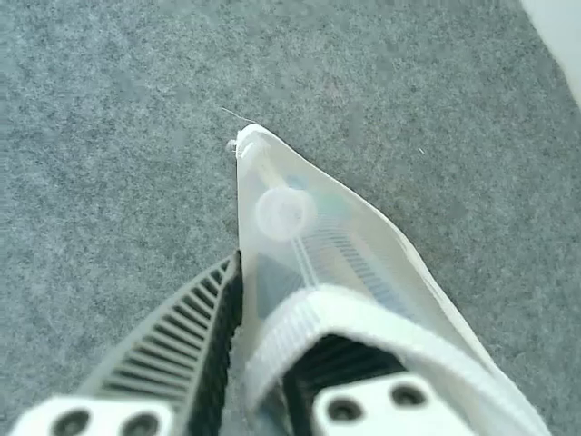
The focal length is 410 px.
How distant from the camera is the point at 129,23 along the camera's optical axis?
0.907ft

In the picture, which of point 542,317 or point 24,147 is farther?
point 542,317

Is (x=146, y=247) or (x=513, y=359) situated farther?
(x=513, y=359)

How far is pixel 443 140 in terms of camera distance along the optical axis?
340mm

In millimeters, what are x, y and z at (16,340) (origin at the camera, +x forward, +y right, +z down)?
(246, -164, 72)

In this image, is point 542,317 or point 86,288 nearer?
point 86,288

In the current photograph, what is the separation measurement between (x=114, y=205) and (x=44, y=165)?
4.8 centimetres

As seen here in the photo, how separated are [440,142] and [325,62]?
4.53 inches

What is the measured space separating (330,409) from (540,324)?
35.3 cm

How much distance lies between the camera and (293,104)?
303 millimetres

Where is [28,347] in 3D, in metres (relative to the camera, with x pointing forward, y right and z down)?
(0.247, -0.158, 0.076)

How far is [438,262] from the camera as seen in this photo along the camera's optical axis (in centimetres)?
33.0

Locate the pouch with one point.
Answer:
[335,236]

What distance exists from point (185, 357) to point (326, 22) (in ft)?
0.978

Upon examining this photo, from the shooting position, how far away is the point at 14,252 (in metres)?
0.248

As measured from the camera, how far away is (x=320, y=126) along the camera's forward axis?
30.8cm

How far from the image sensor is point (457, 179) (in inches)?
13.42

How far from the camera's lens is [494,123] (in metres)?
0.356
